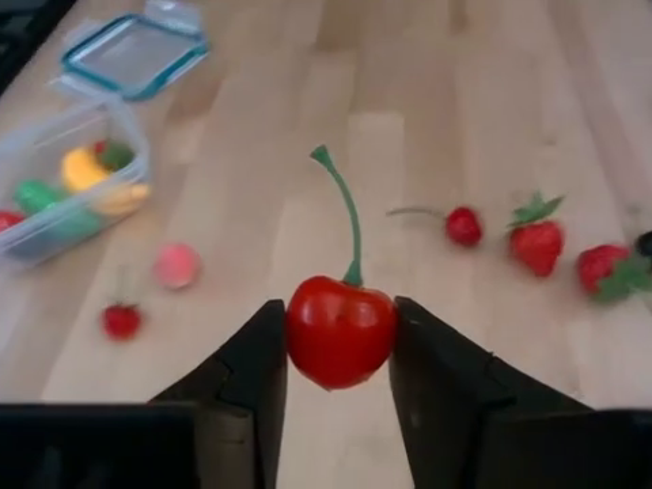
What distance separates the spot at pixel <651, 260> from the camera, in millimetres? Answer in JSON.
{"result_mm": 283}
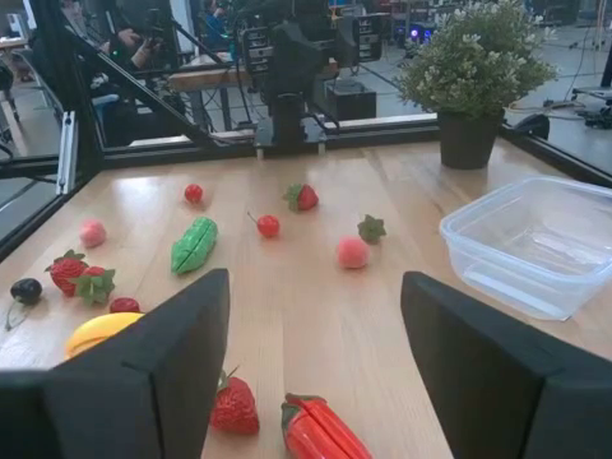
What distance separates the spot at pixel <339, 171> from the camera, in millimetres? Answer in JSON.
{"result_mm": 643}
